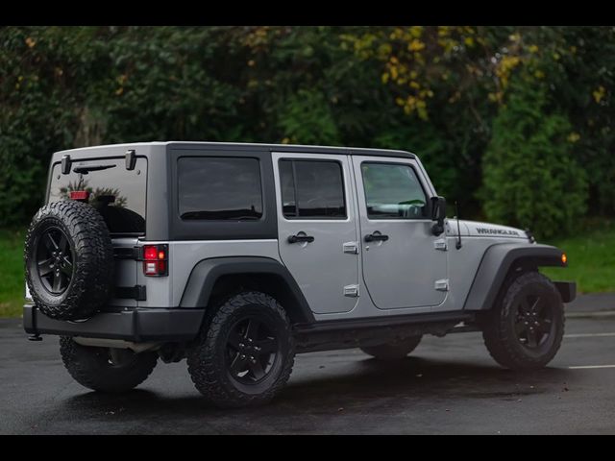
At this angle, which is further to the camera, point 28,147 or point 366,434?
point 28,147

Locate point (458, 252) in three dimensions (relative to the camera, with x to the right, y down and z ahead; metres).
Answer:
(1.32, 0.19, 9.66)

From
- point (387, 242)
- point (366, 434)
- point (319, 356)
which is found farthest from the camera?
point (319, 356)

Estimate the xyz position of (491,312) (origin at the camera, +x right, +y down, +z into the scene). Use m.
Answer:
(1.64, 0.73, 9.91)

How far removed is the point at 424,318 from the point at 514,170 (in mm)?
10626

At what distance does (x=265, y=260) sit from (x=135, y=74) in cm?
1257

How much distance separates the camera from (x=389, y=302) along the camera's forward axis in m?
9.08

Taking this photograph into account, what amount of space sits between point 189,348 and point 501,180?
12.5 m

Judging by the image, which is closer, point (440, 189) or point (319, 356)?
point (319, 356)

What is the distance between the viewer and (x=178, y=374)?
10227 mm

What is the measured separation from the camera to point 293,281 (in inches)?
328

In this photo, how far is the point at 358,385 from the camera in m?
9.40

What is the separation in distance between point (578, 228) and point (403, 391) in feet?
40.3

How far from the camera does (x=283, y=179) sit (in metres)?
8.58

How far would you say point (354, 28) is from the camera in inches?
755

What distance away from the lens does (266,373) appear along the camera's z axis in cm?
827

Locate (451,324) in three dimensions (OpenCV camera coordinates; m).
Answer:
(1.25, 0.82, 9.68)

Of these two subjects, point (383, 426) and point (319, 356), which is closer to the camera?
point (383, 426)

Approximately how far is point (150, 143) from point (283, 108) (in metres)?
12.0

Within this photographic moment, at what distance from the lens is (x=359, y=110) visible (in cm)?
2028

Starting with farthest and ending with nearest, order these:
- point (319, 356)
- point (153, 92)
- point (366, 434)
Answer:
point (153, 92)
point (319, 356)
point (366, 434)

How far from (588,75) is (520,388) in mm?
13525

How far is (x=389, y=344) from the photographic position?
11.0 m
